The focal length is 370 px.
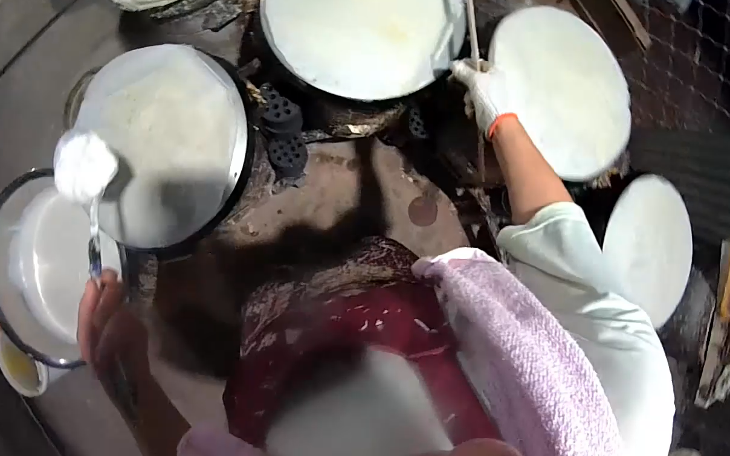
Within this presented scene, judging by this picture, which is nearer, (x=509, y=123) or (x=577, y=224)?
(x=577, y=224)

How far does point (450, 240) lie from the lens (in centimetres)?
148.0

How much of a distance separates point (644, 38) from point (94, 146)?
1756mm

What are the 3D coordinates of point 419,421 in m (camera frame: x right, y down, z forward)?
(0.036, 0.125, 0.215)

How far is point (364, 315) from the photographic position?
13.08 inches

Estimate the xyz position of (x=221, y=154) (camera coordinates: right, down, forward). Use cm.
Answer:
(-24.4, -12.3, 59.2)

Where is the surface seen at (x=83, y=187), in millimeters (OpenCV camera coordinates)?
(-322, -41, 336)

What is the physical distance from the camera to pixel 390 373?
0.263 m

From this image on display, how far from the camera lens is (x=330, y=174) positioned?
1.344 metres

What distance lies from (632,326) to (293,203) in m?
1.215

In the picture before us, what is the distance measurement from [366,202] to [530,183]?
3.288 feet

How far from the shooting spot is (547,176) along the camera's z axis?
438 millimetres

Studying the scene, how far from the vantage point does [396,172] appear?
1.421 metres

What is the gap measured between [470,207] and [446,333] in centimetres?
112.3

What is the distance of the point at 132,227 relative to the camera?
0.590 meters

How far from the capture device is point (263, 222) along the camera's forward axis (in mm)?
1367

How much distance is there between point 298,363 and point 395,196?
116.4cm

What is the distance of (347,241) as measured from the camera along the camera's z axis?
1394mm

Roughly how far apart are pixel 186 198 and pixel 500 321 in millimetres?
550
